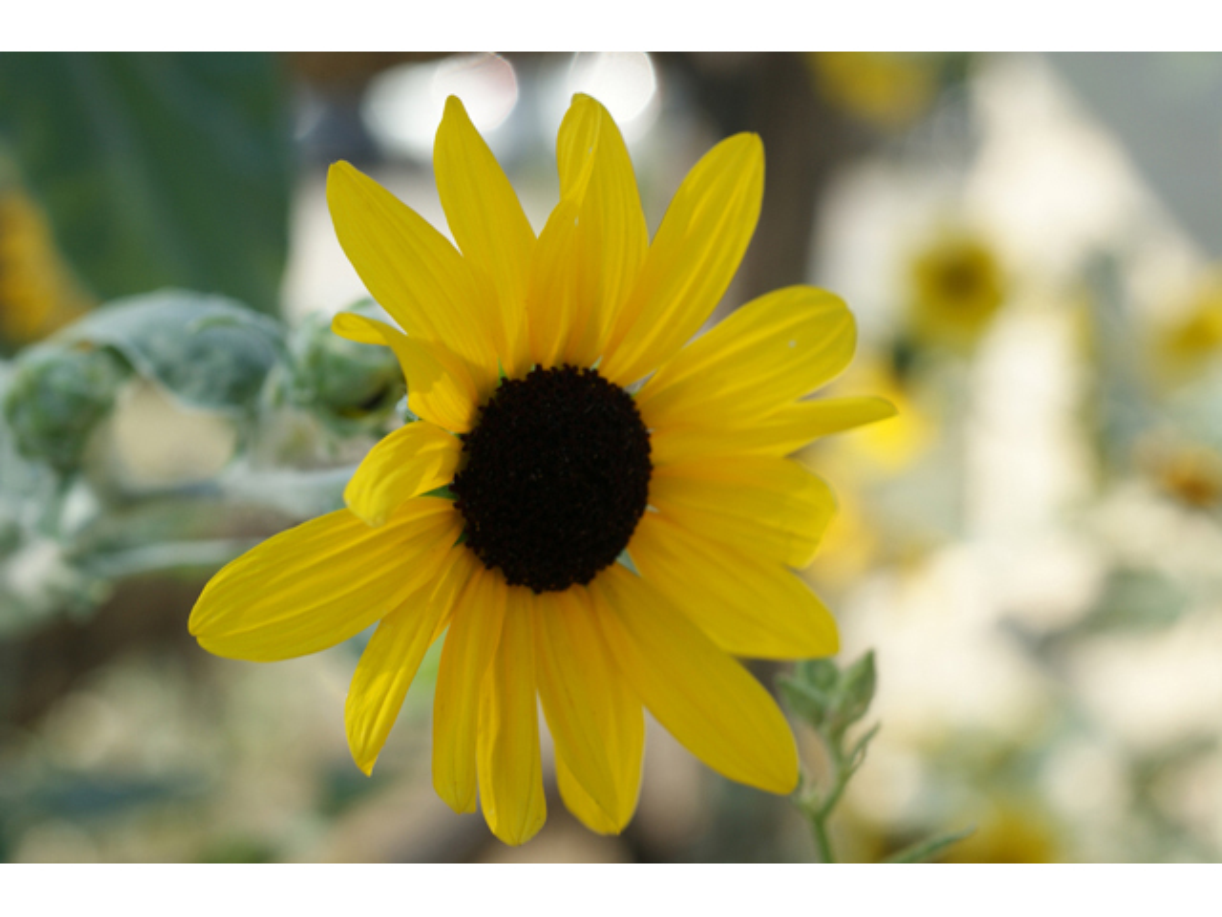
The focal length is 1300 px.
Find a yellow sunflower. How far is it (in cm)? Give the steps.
Location: (564, 480)
Edge pixels: (506, 841), (610, 119)
Size in pixels = sqrt((610 - 506)^2 + (841 - 119)^2) = 729 px
Actual size: about 10.0 cm
Distance from the camera = focal length * actual size / size in pixels = 1300 * 10.0 / 729 = 17.8 cm
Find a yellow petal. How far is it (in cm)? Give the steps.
Location: (485, 222)
Edge pixels: (449, 98), (524, 367)
Size in pixels = sqrt((524 - 449)^2 + (367 - 98)^2) = 279 px
Actual size: about 3.5 cm
Distance from the camera = focal length * actual size / size in pixels = 1300 * 3.5 / 279 = 16.3 cm
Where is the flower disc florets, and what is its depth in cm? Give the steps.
Location: (554, 478)
Edge pixels: (522, 585), (585, 369)
Size in pixels = sqrt((585 - 522)^2 + (585 - 369)^2) = 225 px
Actual size: about 3.1 cm
Distance from the camera = focal length * actual size / size in pixels = 1300 * 3.1 / 225 = 17.9 cm
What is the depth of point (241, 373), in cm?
20.1
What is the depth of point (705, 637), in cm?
18.7
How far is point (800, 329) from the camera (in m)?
0.18
